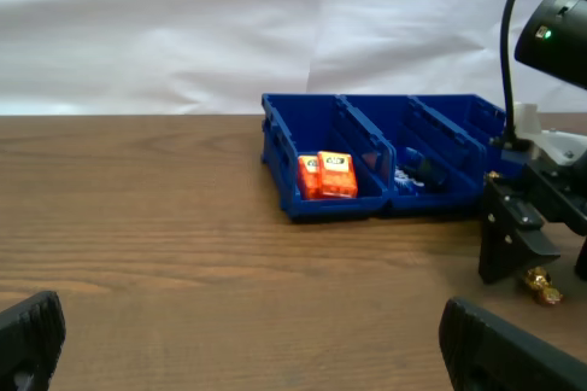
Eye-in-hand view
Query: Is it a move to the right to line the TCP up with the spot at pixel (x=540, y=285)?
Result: Yes.
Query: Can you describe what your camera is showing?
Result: A wooden-look table holds a row of blue bins with small wrapped items inside, while another robot arm on the right reaches down by a shiny gold-wrapped item.
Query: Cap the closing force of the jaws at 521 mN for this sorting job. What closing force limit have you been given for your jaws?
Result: 521 mN
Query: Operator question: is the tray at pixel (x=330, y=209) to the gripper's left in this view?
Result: No.
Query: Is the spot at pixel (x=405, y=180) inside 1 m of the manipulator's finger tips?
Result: Yes.
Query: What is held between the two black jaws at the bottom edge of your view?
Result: Nothing, they're empty
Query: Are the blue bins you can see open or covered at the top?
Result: The blue bins are open at the top.
